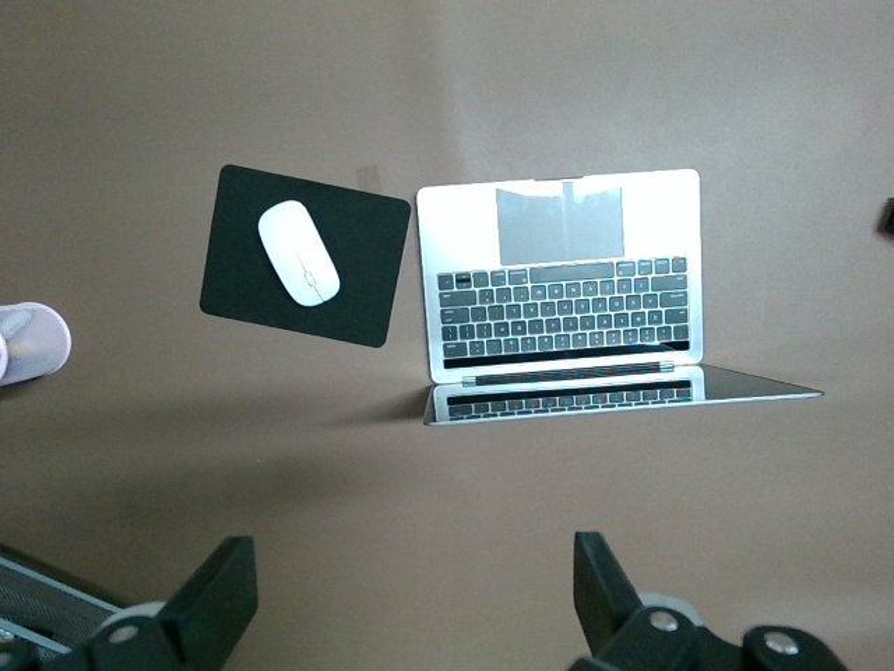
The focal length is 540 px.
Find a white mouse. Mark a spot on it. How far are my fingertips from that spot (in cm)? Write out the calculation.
Where the fingertips would meet: pixel (417, 546), depth ≈ 16.4 cm
White mouse: pixel (289, 236), depth ≈ 55.7 cm
Forward = object depth − fingertip depth = 55.7 − 16.4 = 39.3 cm
Right of the fingertips ≈ -15.6 cm
Down from the fingertips ≈ -17.0 cm
Total distance = √(forward² + right² + down²) = √(39.3² + (-15.6)² + (-17.0)²) = 45.6 cm
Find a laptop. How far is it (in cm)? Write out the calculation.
Position in the image: (563, 283)
Edge pixels: (424, 305), (702, 287)
Size in the image = √((702 − 424)² + (305 − 287)²) = 279 px
True size ≈ 30.3 cm
Distance from the camera = focal length × true size / size in the image = 540 × 30.3 / 279 = 58.6 cm
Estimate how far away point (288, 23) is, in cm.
55.5
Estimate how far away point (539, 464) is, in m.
0.610
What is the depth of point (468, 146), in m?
0.572
